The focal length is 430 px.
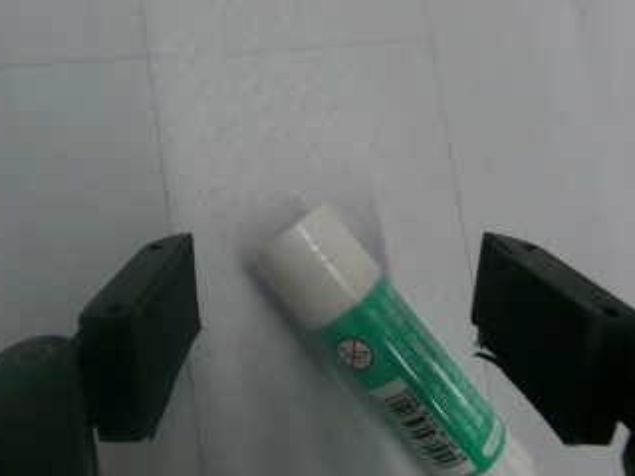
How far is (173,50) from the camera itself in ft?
0.43

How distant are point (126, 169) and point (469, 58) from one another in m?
0.12

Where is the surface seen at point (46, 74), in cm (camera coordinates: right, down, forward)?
(-8.1, -4.9, 12.4)

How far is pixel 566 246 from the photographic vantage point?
159 mm

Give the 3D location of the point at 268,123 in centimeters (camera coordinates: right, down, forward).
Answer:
(-1.6, -3.7, 13.8)

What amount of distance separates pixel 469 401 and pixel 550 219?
2.97 inches

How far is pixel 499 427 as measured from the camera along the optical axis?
125 millimetres

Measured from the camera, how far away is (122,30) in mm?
129

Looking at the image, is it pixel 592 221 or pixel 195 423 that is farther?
pixel 592 221

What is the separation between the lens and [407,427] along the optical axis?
0.398 feet

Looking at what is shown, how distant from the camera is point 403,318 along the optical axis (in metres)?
0.12

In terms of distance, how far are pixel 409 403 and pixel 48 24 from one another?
152 millimetres

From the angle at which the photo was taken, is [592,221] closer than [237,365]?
No

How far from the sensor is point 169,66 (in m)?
0.13

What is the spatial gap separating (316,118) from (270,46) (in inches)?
1.07

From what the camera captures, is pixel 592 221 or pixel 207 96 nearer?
pixel 207 96

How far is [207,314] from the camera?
13.2 cm

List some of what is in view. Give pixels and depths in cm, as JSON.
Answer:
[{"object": "green-and-white glue stick", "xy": [393, 352], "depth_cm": 11.6}]
